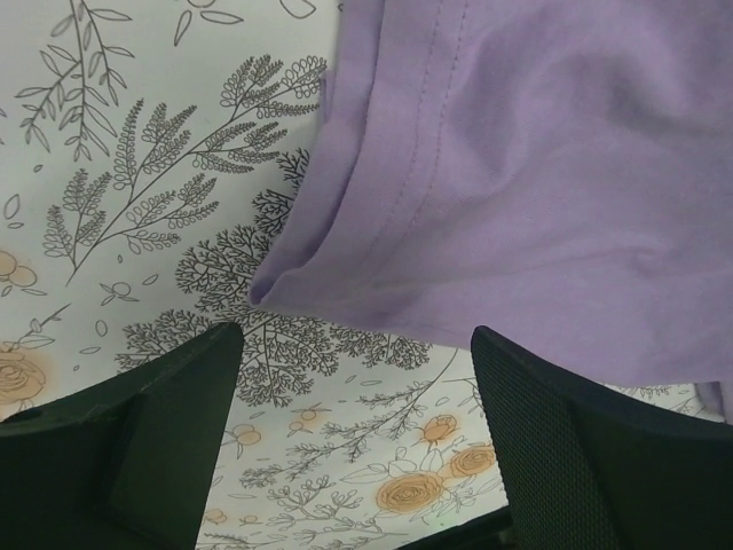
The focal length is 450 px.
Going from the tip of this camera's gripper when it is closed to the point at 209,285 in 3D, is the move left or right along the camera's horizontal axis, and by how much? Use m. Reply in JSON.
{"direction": "left", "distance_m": 0.051}

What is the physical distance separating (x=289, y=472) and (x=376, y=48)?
196mm

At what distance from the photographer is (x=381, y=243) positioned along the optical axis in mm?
144

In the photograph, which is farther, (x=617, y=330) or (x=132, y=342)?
(x=617, y=330)

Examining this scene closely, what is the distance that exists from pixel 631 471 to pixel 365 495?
0.213 metres

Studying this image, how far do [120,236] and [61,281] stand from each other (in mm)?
28

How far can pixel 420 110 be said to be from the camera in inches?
5.10

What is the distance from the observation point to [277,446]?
0.214 meters

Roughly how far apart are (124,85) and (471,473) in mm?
245

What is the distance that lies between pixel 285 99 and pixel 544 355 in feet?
0.517

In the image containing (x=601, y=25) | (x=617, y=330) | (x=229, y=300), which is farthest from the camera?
(x=617, y=330)

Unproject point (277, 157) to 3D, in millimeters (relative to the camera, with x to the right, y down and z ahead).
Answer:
(-24, -37, 138)

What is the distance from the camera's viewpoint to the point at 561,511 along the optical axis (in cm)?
8.2

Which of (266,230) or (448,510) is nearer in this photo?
(266,230)

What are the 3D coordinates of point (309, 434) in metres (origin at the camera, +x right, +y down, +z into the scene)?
(-0.023, 0.074, 0.212)

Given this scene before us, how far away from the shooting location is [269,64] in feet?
0.403

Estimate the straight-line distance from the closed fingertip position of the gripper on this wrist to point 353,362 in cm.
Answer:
4.5

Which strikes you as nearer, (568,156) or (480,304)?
(568,156)

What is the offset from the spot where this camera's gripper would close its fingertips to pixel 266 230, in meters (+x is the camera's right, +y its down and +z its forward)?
(-0.029, -0.034, 0.001)

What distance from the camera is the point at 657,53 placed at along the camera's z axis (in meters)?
0.123

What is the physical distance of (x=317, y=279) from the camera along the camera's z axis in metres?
0.149

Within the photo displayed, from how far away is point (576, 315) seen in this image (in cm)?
19.5

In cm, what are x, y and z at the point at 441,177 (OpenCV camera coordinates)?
(2.5, -3.0, 13.3)

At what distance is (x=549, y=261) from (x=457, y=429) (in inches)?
4.03

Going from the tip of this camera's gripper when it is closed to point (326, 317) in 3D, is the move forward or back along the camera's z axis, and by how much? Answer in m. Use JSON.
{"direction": "forward", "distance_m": 0.021}

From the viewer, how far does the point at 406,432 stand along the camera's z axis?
0.223 m

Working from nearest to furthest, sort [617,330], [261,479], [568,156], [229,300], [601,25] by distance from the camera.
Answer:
[601,25] → [568,156] → [229,300] → [617,330] → [261,479]
